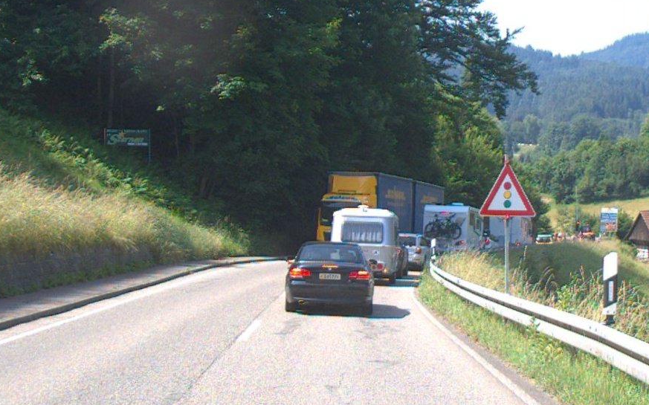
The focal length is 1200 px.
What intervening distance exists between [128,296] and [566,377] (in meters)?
17.7

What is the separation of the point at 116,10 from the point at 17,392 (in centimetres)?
4783

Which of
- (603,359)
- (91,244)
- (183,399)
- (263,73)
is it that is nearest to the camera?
(603,359)

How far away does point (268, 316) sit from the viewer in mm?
22488

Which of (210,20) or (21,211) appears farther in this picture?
(210,20)

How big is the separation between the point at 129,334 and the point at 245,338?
1.75 meters

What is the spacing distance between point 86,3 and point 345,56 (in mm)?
14027

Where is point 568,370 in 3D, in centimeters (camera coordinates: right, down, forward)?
(243, 159, 1183)

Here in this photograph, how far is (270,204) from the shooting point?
189 ft

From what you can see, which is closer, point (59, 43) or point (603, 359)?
point (603, 359)

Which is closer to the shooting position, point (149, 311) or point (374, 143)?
point (149, 311)

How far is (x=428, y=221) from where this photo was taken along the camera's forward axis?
60.4m

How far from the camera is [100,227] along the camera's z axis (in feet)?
110

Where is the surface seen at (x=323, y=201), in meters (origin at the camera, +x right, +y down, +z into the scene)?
(-0.02, -0.07, 56.50)

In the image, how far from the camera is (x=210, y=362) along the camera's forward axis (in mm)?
14351

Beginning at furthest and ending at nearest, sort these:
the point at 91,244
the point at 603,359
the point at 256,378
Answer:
the point at 91,244, the point at 256,378, the point at 603,359

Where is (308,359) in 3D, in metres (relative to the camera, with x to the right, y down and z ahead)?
(-0.20, 1.86, 14.92)

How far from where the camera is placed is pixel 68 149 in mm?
52708

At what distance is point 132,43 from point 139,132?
5.90 meters

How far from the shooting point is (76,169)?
5107cm

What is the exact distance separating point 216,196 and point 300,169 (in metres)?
4.43

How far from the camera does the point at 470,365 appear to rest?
14560mm

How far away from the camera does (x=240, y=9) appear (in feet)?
185
